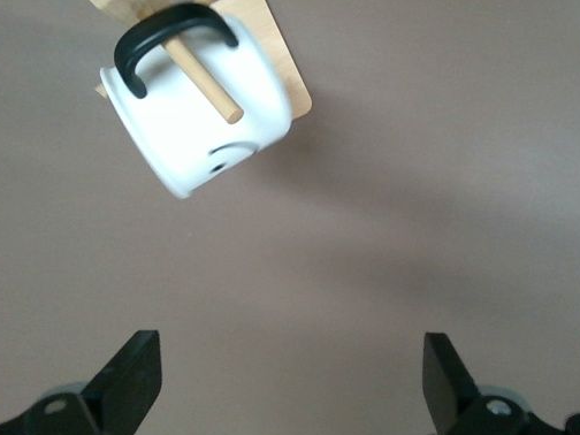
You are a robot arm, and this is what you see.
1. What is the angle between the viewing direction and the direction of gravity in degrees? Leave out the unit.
10
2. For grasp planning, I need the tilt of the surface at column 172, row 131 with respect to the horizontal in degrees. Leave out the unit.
12
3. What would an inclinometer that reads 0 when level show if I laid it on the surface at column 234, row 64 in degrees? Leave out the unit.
27
